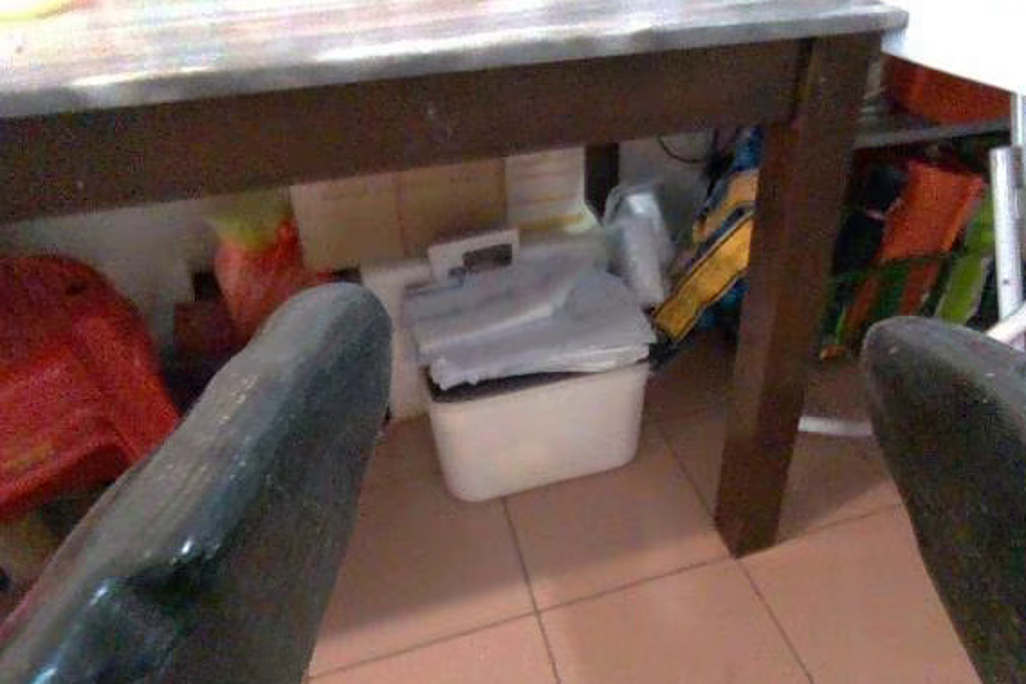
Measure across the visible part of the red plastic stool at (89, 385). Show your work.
Real size ≈ 21.6 cm
Opposite edges: (89, 268), (89, 486)
Size in pixels = 486 - 268 = 218 px
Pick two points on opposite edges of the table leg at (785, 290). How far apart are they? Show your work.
Real size ≈ 7.8 cm
Opposite edges: (748, 283), (824, 298)
Size in pixels = √((824 - 748)² + (298 - 283)²) = 77 px
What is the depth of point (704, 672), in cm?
84.5
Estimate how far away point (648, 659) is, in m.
0.858
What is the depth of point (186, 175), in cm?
50.8
